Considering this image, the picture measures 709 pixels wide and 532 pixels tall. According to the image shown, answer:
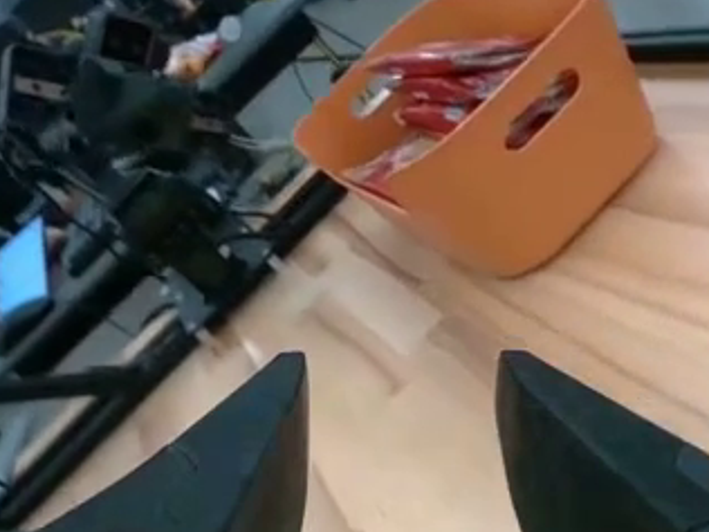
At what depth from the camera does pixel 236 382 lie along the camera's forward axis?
648 mm

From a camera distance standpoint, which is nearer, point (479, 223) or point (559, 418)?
point (559, 418)

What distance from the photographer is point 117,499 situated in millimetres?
63

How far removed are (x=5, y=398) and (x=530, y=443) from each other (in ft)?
2.391

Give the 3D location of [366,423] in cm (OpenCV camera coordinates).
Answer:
(0.8, 10.3, 47.8)

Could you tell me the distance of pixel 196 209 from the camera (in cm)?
74.5

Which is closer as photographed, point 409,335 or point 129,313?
point 409,335

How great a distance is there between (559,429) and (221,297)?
0.698 metres

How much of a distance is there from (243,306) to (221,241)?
0.264 ft

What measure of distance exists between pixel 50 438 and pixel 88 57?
18.38 inches

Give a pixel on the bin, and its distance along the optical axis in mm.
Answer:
(528,149), 423 mm

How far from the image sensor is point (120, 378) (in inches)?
29.52

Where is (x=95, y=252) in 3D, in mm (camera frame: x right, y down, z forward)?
(-400, -21, 1113)

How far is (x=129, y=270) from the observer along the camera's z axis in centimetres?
106.5

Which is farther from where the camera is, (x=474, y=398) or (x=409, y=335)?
(x=409, y=335)

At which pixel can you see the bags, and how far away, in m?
[438, 77], 0.507 m

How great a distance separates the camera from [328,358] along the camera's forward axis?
57.0 cm

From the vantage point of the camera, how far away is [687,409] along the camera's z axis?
0.327 m

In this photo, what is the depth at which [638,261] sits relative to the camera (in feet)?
1.357
